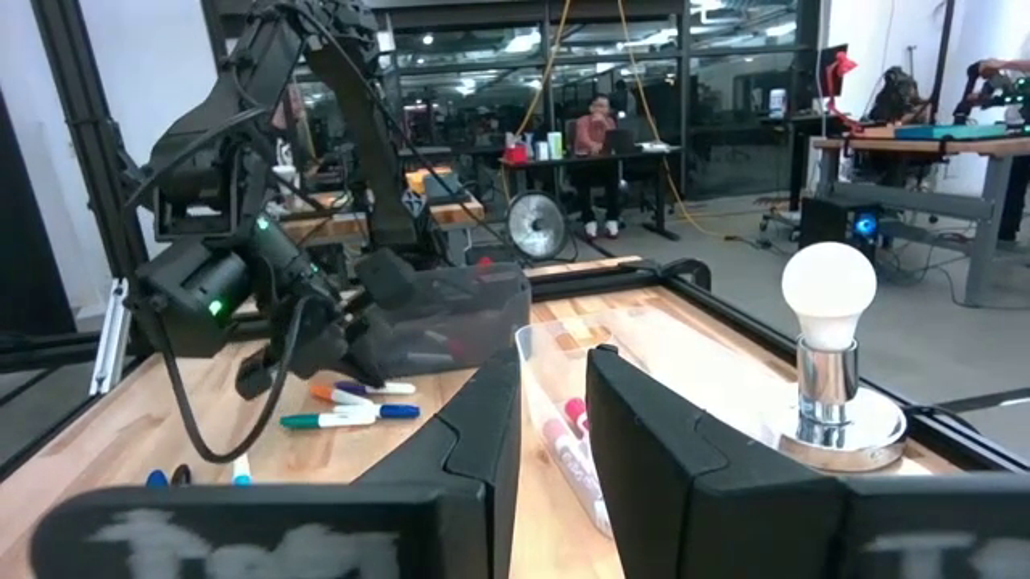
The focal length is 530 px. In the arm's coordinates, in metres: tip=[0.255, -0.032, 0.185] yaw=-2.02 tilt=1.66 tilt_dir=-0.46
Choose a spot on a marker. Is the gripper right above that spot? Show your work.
Marker: at (301, 420)
Where the gripper would land: below the picture
Gap right in the picture ≈ -0.228 m
Gap up in the picture ≈ 0.331 m
Picture right, in the arm's axes = (cos(yaw), sin(yaw)) = (cos(-2.02), sin(-2.02)) = (-0.434, -0.901)
Picture up, in the arm's axes = (-sin(yaw), cos(yaw)) = (0.901, -0.434)
Move = gap right × picture right + gap up × picture up = -0.228 × (-0.434, -0.901) + 0.331 × (0.901, -0.434) = (0.397, 0.062) m
Target = tip + move = (0.255, -0.032) + (0.397, 0.062) = (0.652, 0.030) m
Distance to move = √(0.397² + 0.062²) = 0.402 m
Lined up (within 0.02 m)? 0.402 ≥ 0.02, so no
